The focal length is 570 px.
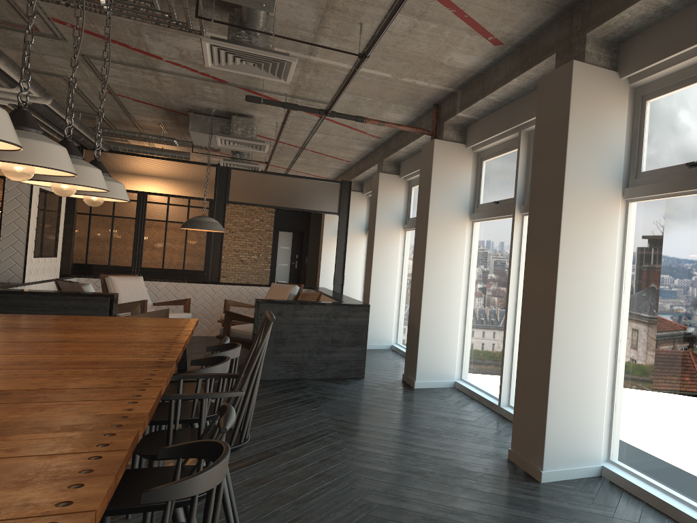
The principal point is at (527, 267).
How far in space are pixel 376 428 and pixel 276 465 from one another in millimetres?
1027

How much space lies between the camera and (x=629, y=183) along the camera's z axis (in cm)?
385

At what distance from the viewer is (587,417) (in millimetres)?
3701

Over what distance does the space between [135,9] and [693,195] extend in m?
3.90

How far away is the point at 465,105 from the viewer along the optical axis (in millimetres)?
5592

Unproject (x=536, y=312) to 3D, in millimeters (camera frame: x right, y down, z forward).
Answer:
(58, 300, 3771)

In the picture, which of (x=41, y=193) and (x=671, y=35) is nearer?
(x=671, y=35)

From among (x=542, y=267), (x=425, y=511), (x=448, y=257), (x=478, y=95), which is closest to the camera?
(x=425, y=511)

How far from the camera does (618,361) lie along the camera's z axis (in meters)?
3.83

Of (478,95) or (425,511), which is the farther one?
(478,95)

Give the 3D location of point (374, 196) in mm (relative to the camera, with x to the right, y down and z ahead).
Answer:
(-2370, -1091, 8736)

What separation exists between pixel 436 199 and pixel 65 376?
4211 millimetres

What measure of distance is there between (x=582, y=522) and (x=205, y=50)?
158 inches

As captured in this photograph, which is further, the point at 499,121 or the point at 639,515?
the point at 499,121

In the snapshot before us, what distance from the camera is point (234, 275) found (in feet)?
45.0

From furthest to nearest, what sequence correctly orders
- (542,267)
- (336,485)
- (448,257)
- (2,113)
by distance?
(448,257) → (542,267) → (336,485) → (2,113)

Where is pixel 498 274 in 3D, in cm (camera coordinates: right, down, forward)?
(-29, 7, 566)

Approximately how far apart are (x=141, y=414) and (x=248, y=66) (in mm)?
3409

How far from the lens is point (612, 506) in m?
3.25

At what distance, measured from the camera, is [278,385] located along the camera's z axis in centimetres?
567

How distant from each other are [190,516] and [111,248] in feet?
33.6

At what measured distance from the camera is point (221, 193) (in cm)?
936

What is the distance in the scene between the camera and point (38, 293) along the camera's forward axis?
198 inches
